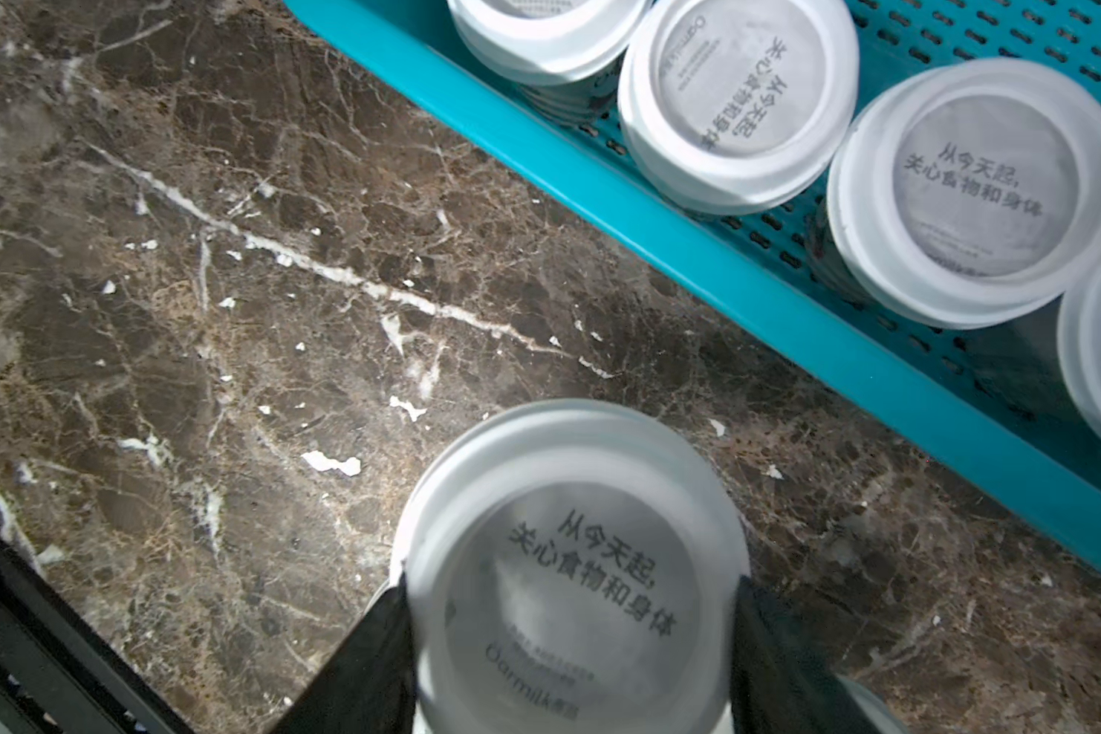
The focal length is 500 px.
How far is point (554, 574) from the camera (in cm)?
9.7
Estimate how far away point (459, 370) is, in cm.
23.6
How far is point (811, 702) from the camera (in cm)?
6.7
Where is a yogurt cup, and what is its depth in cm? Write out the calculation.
Location: (740, 61)
Edges: (635, 32), (842, 134)
Span in the image = √((842 − 635)² + (134 − 32)²) = 231 px
Actual span ≈ 6.7 cm
Depth = focal length × actual span / span in the image = 500 × 6.7 / 231 = 14.5 cm
